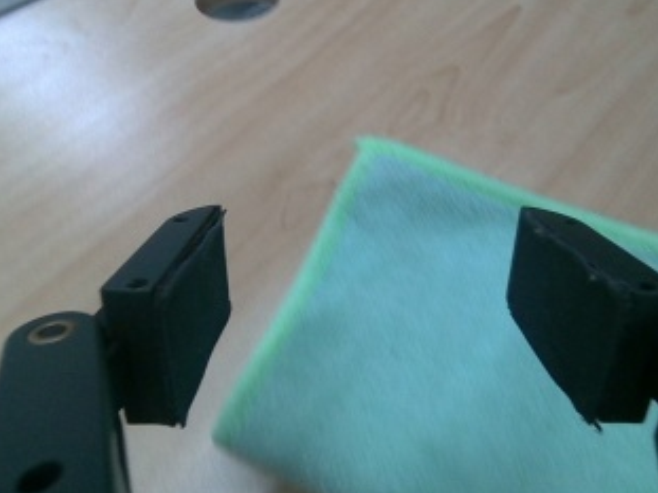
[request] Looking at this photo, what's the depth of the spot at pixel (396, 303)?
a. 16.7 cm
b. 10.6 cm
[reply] a
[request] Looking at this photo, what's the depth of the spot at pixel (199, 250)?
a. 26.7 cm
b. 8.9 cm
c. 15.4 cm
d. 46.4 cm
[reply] b
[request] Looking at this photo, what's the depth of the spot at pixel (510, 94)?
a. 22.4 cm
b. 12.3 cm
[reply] a
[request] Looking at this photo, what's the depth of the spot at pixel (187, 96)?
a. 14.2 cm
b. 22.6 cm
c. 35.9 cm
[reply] b
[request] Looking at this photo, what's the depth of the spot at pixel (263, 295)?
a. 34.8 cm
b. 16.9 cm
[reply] b
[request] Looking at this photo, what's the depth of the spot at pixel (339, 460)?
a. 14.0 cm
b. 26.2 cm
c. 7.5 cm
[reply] a
